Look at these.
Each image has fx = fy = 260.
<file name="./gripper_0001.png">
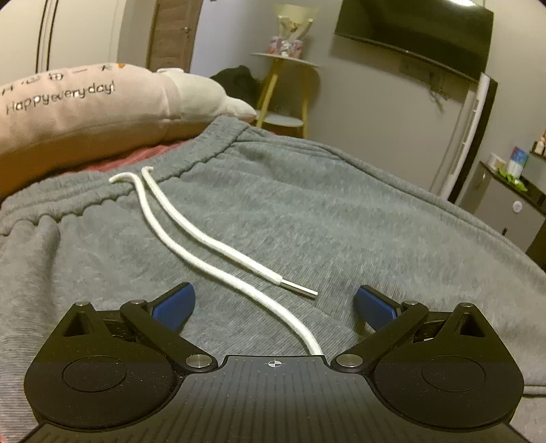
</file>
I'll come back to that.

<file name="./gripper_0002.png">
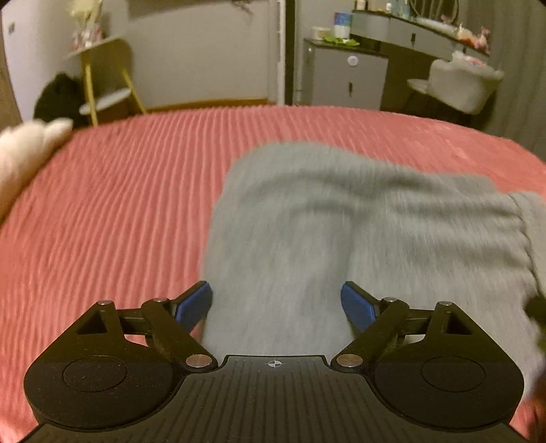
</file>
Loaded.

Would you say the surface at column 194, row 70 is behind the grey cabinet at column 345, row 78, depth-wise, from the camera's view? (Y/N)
Y.
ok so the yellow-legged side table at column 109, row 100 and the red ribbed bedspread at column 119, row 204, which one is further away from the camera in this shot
The yellow-legged side table.
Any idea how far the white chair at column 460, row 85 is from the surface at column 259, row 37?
122.6 centimeters.
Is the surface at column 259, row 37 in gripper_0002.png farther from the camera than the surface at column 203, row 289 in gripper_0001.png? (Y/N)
Y.
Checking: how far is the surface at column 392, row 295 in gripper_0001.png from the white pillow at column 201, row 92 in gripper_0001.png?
34.4 centimeters.
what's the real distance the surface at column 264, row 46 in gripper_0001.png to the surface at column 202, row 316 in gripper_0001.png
201.3 centimeters.
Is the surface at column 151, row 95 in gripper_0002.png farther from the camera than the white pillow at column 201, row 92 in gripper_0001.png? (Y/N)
Y.
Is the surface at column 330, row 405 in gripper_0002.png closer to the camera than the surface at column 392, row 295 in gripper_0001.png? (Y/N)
Y.
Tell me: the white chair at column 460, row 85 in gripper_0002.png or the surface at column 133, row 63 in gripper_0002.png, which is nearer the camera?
The white chair at column 460, row 85 in gripper_0002.png.
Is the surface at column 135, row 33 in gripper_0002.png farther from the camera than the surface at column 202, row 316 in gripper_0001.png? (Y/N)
Y.
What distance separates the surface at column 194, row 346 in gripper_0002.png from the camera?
6.8 centimeters.
